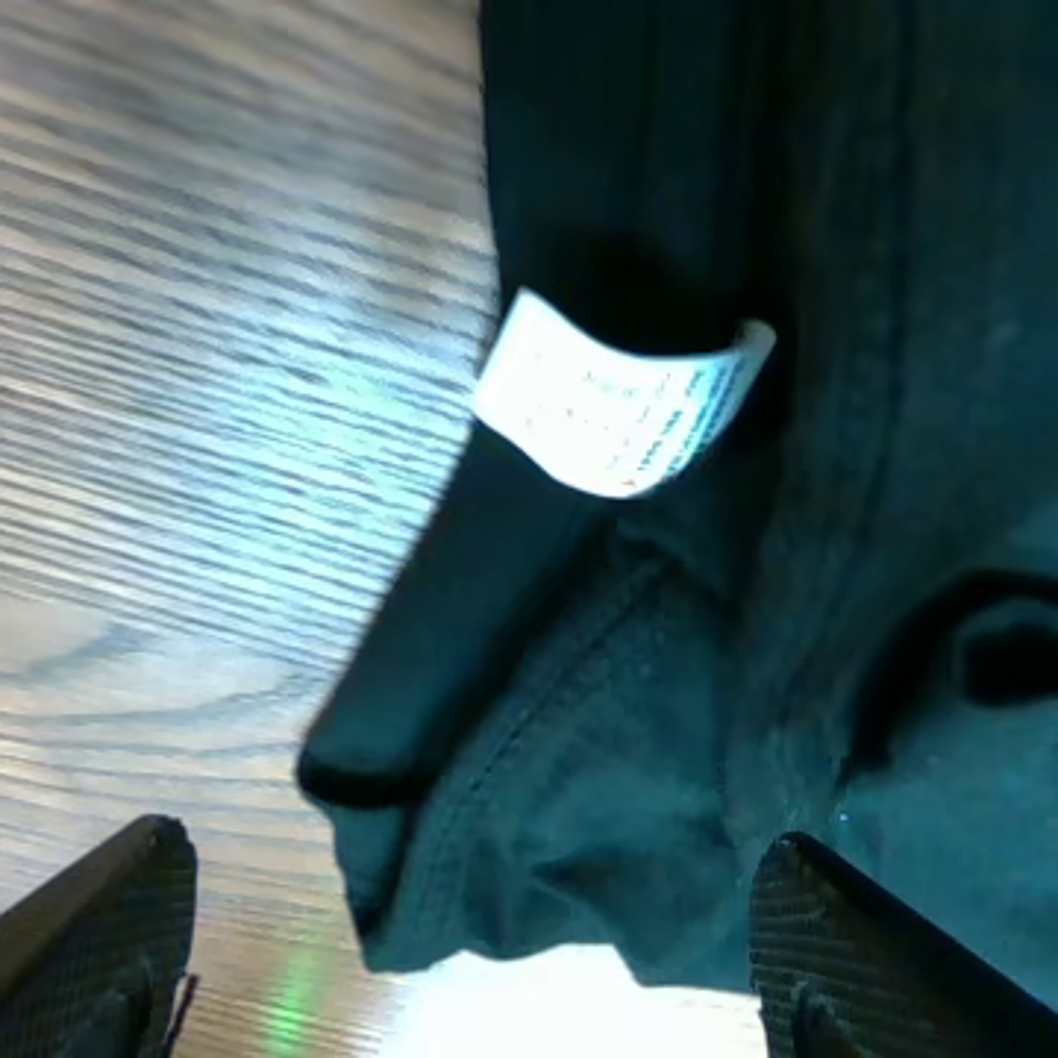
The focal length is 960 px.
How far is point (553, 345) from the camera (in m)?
0.105
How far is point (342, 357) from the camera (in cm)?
12.4
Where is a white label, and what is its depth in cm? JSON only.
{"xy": [609, 412], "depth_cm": 10.9}
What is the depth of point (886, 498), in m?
0.113
